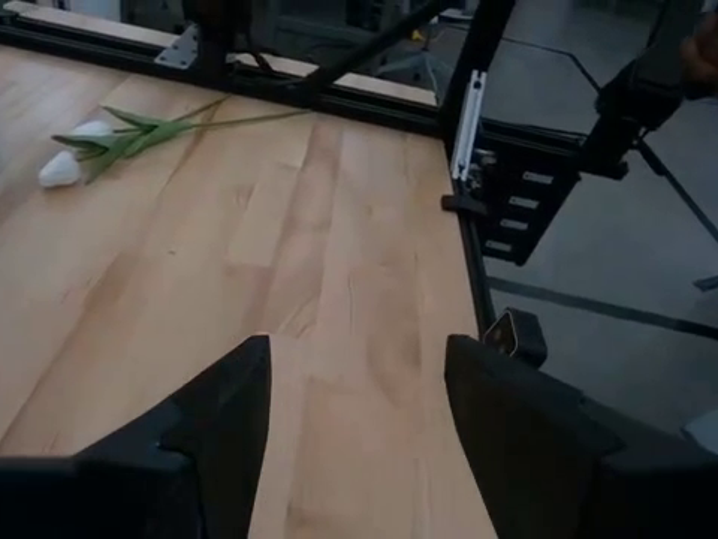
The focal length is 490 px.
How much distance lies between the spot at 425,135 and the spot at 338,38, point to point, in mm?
2286

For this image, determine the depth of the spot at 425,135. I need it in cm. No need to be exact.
75

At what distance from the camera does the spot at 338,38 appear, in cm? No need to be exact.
274

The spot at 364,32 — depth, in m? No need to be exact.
2.74

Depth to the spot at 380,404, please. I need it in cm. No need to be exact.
38

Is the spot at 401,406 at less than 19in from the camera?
Yes

